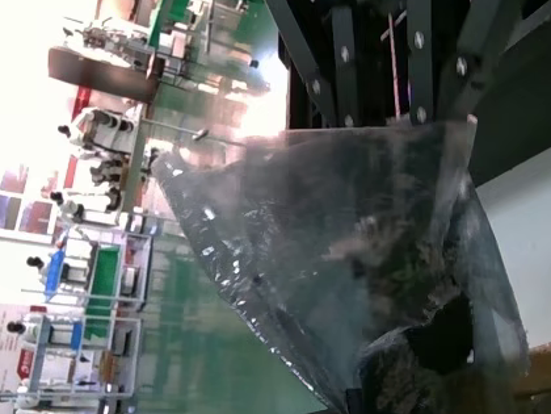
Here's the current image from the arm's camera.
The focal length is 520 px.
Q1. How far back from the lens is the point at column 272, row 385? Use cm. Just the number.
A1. 290.8

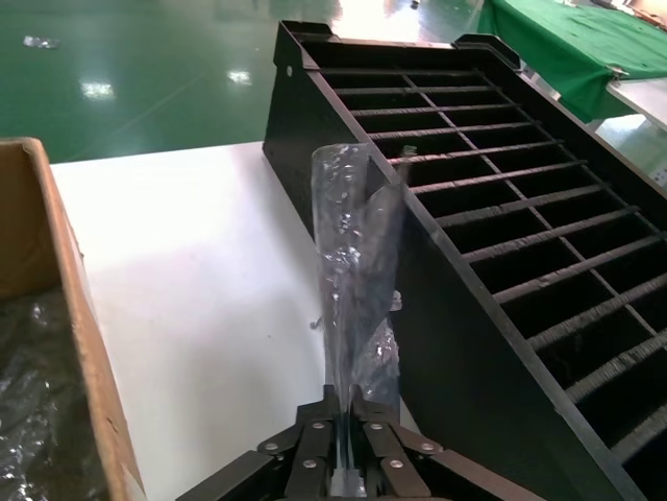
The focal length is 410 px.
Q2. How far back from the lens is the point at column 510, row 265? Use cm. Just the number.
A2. 35.0

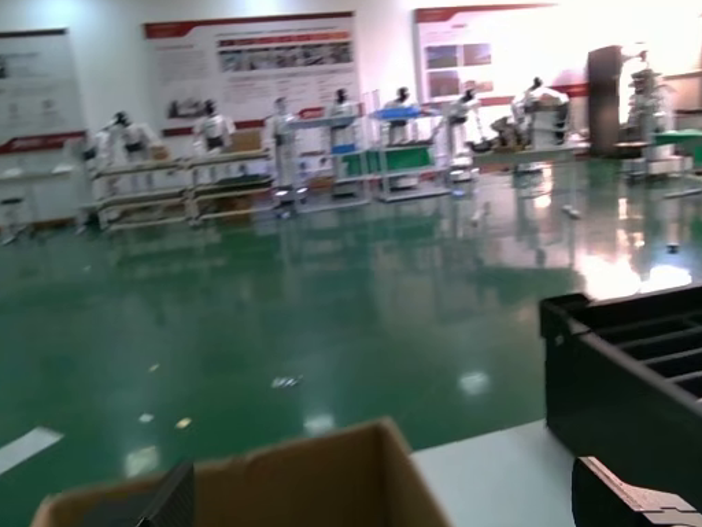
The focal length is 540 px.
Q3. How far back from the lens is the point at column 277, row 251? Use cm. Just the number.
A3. 484.3

